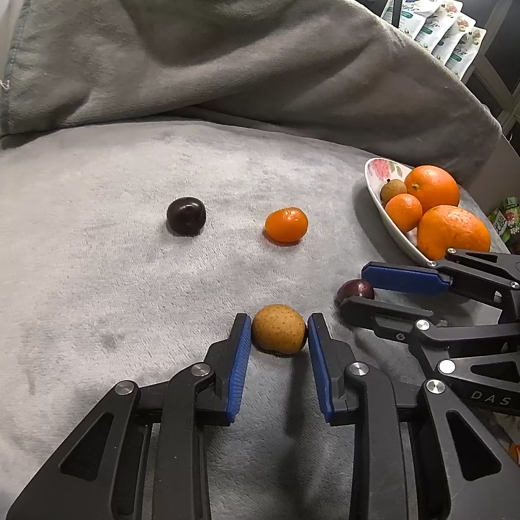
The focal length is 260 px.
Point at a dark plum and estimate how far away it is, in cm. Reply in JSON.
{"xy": [186, 214], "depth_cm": 14.3}
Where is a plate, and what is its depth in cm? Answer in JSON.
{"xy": [378, 171], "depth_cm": 25.5}
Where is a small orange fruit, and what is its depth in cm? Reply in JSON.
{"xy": [403, 208], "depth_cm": 20.8}
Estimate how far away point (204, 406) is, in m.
0.065
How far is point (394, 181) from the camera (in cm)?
23.6
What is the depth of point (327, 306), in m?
0.153
